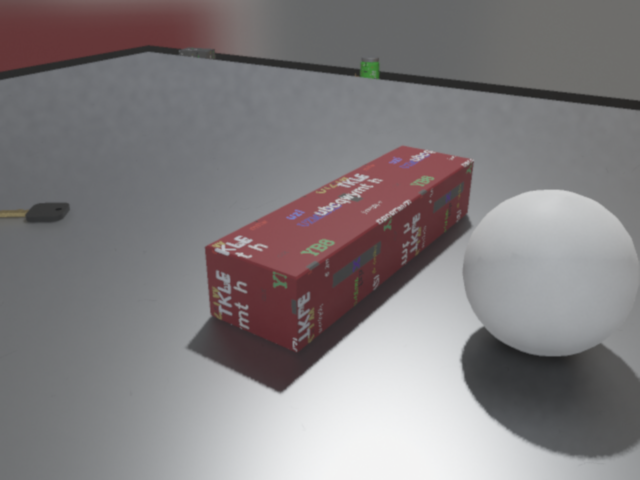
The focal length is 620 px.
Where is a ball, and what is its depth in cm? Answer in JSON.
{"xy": [551, 273], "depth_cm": 21.9}
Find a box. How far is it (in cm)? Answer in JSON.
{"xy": [334, 244], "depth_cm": 26.6}
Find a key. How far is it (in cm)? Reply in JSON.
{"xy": [40, 212], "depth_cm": 37.7}
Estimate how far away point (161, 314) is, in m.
0.282
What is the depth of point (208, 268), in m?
0.269
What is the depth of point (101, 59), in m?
5.309
